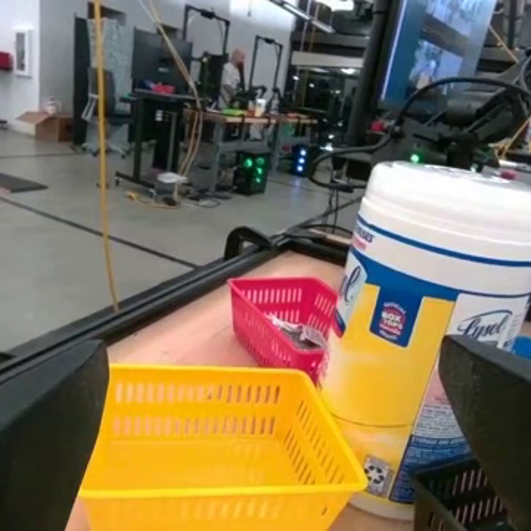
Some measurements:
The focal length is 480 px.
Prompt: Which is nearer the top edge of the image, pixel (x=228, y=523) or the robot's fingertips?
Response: The robot's fingertips

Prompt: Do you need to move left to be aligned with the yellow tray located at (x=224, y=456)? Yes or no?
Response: Yes

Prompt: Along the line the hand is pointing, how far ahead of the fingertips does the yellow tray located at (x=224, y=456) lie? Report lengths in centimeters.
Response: About 16.7 centimeters

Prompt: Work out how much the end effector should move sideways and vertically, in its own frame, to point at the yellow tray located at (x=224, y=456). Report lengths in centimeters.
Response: 1.2 centimeters left / 17.6 centimeters down

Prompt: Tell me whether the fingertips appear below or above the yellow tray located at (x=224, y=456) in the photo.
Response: Above

